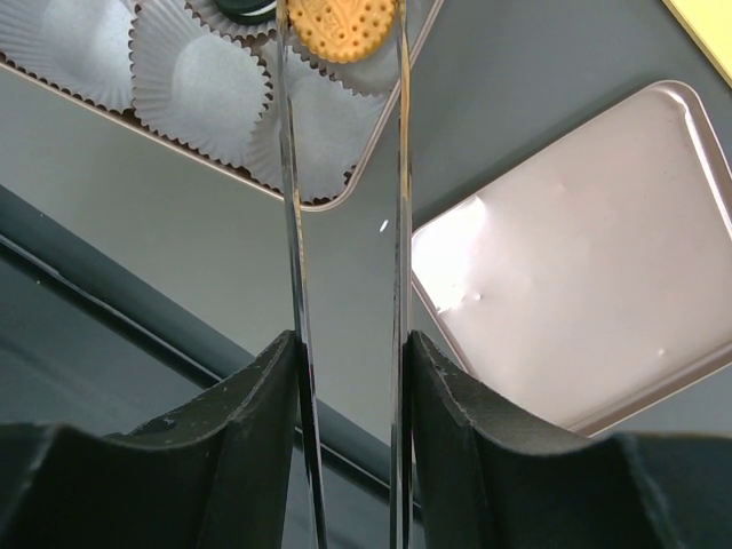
[request] Calculate the distance from pixel (665, 247) to pixel (119, 406). Answer in metres.
[reply] 0.37
[request] how far away is pixel (655, 361) from the camera in this shot
Answer in metres.
[reply] 0.30
[request] What distance separates pixel (488, 372) from the camera? Answer in metres.
[reply] 0.30
[request] How far off is pixel (221, 236) from whoever took this picture? Answer in metres.
[reply] 0.27
